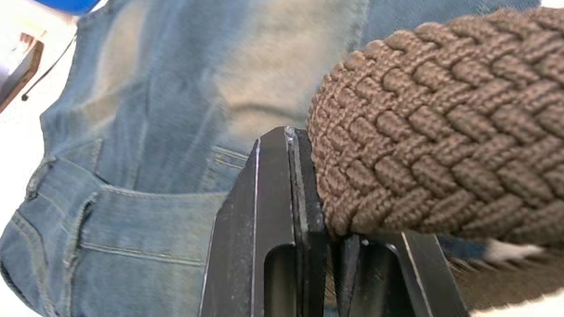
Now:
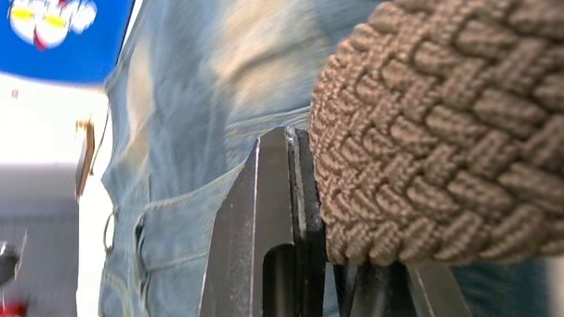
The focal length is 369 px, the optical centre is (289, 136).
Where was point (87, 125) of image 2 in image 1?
[36, 42]
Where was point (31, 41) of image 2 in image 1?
out of view
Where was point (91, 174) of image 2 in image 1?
[23, 98]
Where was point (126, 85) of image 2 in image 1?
[105, 33]
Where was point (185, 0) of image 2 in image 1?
out of view
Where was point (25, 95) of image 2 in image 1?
out of view
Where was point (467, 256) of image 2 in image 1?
on the gripper
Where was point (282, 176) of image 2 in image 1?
on the gripper
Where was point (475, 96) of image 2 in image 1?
on the gripper
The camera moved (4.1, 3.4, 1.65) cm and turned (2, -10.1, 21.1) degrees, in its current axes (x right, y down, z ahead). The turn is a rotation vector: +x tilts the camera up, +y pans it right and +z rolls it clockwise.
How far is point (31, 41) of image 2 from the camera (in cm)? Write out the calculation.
In image 1: out of view, so can't triangulate
Depth by eye: about 53.6 cm
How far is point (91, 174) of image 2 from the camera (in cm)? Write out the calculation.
In image 1: (23, 98)
Lens distortion: small
With the camera's turn undone = (23, 98) rotated by (-2, 10.1, -21.1) degrees = (116, 191)
Disparity in x = 116 - 91 = 25 px
Pixels from centre = 116 - 289 = -173 px
Depth = (focal length * move right - pixels from centre * move ahead) / disparity = (369 * 4.1 - (-173) * 1.65) / 25 = (1512.9 - (-285.45)) / 25 = 1798.35 / 25 = 71.9 cm
